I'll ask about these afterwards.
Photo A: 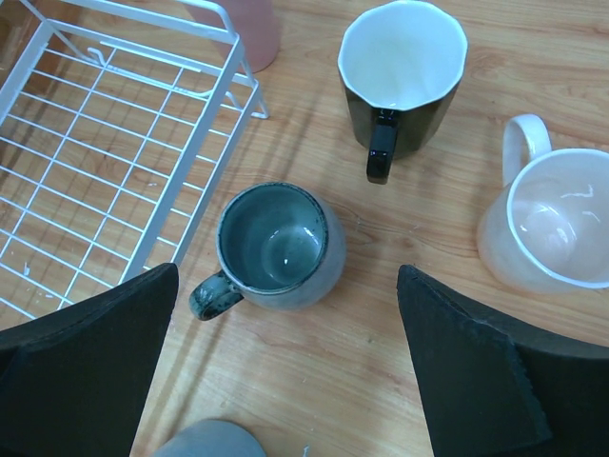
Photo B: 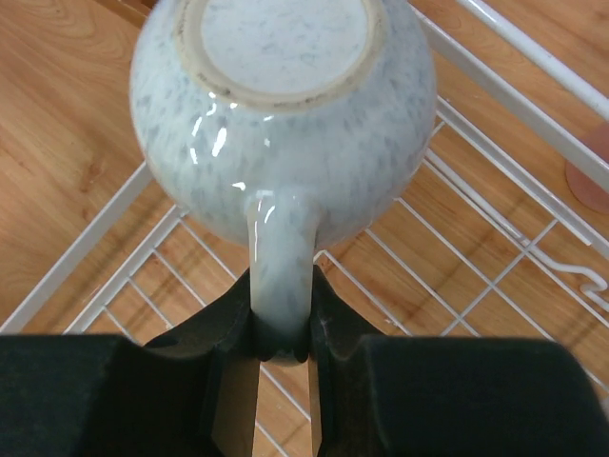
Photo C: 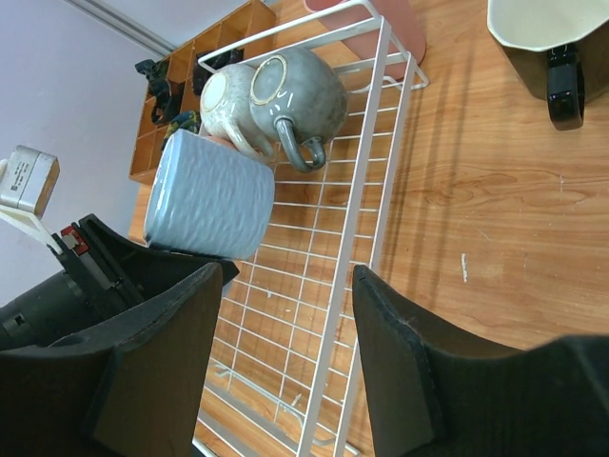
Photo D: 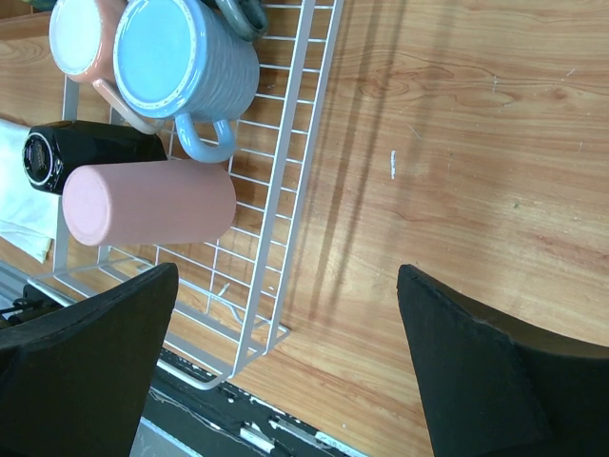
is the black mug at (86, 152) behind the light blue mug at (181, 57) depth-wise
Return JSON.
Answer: {"result": true}
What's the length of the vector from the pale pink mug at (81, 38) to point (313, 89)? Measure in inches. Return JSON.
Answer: {"result_in": 8.3}
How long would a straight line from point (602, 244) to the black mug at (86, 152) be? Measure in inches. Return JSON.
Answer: {"result_in": 16.8}
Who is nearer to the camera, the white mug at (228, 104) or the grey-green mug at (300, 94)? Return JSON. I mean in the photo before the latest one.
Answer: {"result": "grey-green mug"}
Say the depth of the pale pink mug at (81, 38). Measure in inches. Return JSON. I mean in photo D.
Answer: {"result_in": 12.4}
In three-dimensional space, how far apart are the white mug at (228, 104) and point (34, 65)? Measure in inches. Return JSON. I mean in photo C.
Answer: {"result_in": 22.2}
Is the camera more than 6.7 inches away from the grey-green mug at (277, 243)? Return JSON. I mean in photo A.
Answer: {"result": true}
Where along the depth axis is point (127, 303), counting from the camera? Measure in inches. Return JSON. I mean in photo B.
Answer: {"result_in": 11.5}
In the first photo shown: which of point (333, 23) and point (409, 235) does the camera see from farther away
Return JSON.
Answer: {"result": "point (333, 23)"}
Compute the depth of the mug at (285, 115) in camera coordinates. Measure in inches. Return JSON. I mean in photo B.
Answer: {"result_in": 3.4}
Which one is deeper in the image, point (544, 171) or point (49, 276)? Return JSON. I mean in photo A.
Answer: {"result": "point (49, 276)"}
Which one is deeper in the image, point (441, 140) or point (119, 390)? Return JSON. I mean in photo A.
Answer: {"result": "point (441, 140)"}
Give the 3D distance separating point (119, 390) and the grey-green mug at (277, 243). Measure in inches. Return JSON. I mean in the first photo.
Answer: {"result_in": 9.3}
